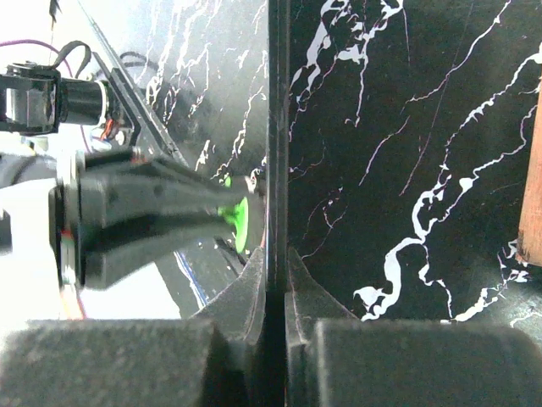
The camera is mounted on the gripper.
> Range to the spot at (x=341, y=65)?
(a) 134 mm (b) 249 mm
b
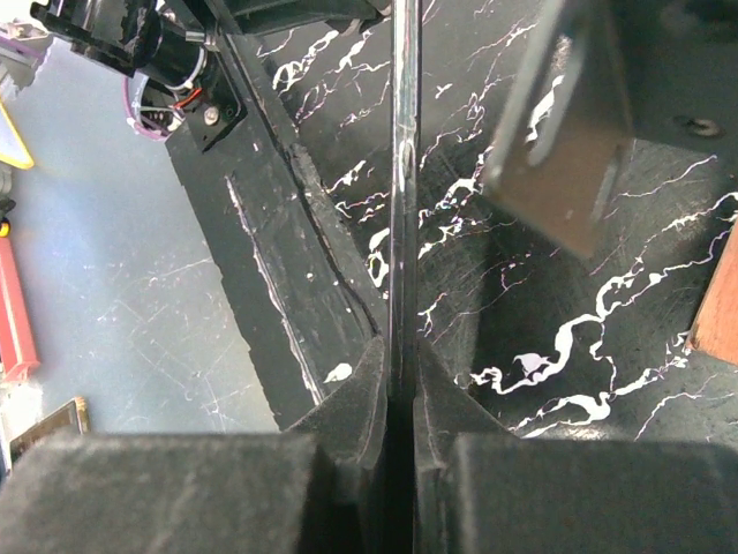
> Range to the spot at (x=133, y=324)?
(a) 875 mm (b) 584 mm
b
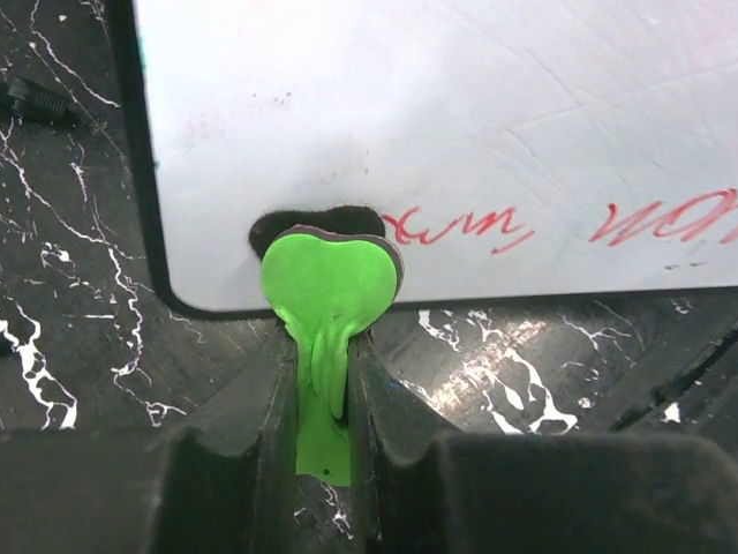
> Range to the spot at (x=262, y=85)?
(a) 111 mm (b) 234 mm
a
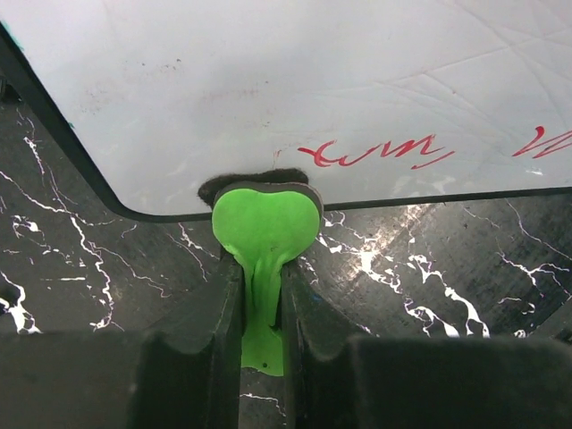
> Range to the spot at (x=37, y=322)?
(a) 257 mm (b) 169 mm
a
